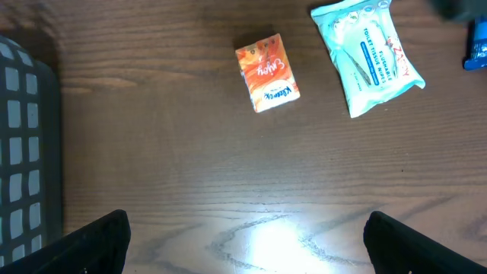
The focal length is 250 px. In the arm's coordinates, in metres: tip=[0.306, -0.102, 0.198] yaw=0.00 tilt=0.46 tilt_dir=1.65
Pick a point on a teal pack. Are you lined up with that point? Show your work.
Teal pack: pixel (370, 59)
Spot straight below the gripper: (251, 165)
Error right in the image ≈ 0.139 m
Error up in the image ≈ 0.126 m
Image right, in the arm's axes = (cos(yaw), sin(yaw)) = (cos(0.00), sin(0.00)) = (1.000, 0.000)
Image up, in the arm's axes = (-sin(yaw), cos(yaw)) = (0.000, 1.000)
Move = error right * image right + error up * image up = 0.139 * (1.000, 0.000) + 0.126 * (0.000, 1.000) = (0.139, 0.126) m
Target = tip + move = (0.306, -0.102) + (0.139, 0.126) = (0.445, 0.024) m
Distance to move = sqrt(0.139^2 + 0.126^2) = 0.188 m
Lined up (within 0.02 m)? 0.188 >= 0.02, so no
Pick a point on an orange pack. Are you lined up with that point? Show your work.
Orange pack: pixel (266, 72)
Spot straight below the gripper: (251, 165)
Error right in the image ≈ 0.017 m
Error up in the image ≈ 0.106 m
Image right, in the arm's axes = (cos(yaw), sin(yaw)) = (cos(0.00), sin(0.00)) = (1.000, 0.000)
Image up, in the arm's axes = (-sin(yaw), cos(yaw)) = (0.000, 1.000)
Move = error right * image right + error up * image up = 0.017 * (1.000, 0.000) + 0.106 * (0.000, 1.000) = (0.017, 0.106) m
Target = tip + move = (0.306, -0.102) + (0.017, 0.106) = (0.323, 0.004) m
Distance to move = sqrt(0.017^2 + 0.106^2) = 0.107 m
Lined up (within 0.02 m)? 0.107 >= 0.02, so no
